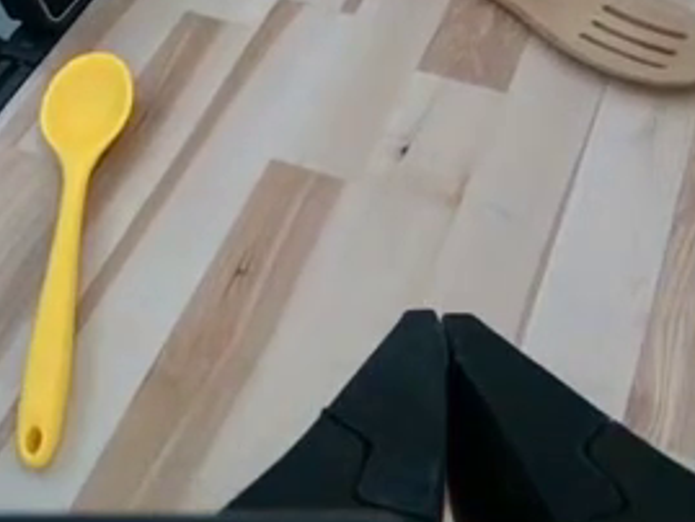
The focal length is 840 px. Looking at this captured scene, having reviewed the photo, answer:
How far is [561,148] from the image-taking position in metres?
0.380

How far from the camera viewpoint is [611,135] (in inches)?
15.06

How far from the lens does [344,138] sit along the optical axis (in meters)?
0.392

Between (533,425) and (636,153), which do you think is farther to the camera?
(636,153)

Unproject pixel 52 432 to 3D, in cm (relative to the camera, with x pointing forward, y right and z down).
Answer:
(31.9, -10.9, 6.3)

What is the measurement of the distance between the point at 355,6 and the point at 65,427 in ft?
0.825

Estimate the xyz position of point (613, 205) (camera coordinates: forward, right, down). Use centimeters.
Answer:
(36.3, 11.6, -2.4)

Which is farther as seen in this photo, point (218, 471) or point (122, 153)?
point (122, 153)

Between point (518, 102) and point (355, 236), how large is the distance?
4.19 inches

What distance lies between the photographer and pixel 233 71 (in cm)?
41.8

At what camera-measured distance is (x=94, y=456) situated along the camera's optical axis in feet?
1.058

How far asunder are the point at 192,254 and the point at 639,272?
18.8cm

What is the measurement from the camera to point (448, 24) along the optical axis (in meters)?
0.426

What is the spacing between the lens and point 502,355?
3.51 inches

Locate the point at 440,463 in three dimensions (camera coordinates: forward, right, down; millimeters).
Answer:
(68, 7, 16)

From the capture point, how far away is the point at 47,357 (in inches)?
13.03

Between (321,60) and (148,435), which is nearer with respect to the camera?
(148,435)

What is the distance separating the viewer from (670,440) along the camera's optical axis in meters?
0.310

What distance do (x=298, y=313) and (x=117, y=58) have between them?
179mm

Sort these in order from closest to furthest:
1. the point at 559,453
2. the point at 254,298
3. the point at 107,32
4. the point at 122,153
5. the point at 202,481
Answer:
the point at 559,453 < the point at 202,481 < the point at 254,298 < the point at 122,153 < the point at 107,32

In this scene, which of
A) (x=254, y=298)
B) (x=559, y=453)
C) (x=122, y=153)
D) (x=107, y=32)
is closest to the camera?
(x=559, y=453)

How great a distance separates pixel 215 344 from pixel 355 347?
56 mm

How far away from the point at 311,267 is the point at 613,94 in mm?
168
